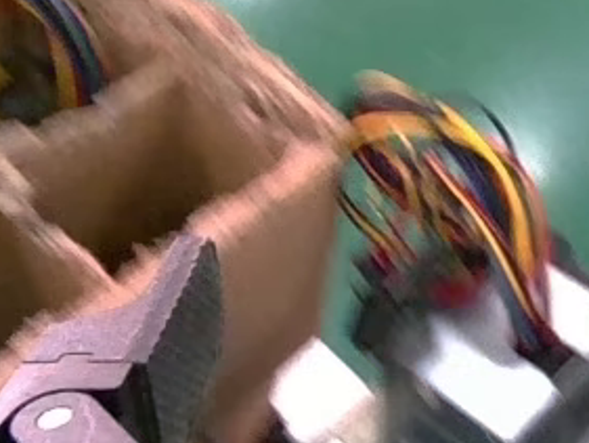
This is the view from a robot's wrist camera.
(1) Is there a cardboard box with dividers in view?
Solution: Yes, there is.
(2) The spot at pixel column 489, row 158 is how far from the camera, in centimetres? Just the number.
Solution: 35.1
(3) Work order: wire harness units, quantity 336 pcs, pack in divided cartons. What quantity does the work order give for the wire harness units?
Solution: 336 pcs
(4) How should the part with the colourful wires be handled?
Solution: Grip it by its solid body and keep the wires from snagging or being pulled.
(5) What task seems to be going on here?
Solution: A robot seems to be packing or unpacking parts with bundled wires at a divided box.
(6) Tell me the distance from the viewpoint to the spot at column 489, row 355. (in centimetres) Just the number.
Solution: 35.0
